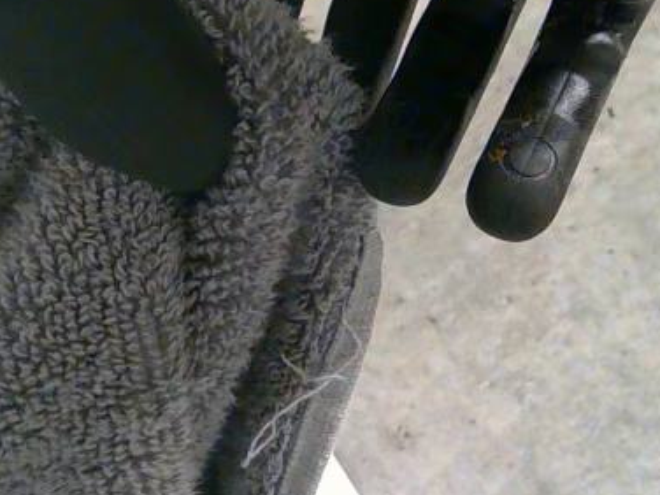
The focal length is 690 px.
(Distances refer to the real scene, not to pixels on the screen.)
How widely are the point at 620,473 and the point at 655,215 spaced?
23.7 centimetres

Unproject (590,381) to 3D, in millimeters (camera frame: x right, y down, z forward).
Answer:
(241, 124, 654)

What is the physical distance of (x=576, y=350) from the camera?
66.0cm

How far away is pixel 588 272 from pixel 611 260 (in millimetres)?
23

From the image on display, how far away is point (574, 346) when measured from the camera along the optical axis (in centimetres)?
66.0

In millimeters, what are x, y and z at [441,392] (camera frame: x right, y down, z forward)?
(110, 143, 698)

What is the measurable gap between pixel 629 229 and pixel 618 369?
13.0 cm

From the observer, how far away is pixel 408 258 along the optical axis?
2.351ft

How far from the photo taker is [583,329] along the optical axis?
25.95 inches

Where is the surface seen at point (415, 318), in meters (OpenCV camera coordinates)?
(0.086, 0.072, 0.711)

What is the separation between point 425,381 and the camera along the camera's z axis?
27.72 inches

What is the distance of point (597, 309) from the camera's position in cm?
65.6

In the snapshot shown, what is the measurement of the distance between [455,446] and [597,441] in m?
0.130

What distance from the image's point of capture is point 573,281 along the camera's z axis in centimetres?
66.4

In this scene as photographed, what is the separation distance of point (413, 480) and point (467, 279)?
0.207 m

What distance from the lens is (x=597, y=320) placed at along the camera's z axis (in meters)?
0.656

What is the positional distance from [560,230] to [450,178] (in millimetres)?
119

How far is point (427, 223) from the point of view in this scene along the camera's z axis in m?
0.712
